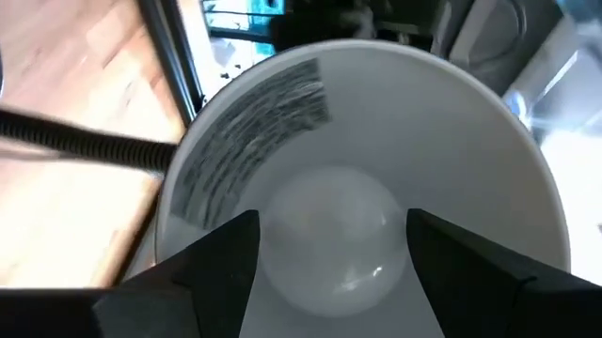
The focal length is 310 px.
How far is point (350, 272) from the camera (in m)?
0.142
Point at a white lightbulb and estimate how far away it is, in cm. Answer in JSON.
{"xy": [324, 238], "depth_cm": 14.1}
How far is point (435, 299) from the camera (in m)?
0.087
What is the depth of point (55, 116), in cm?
31.3
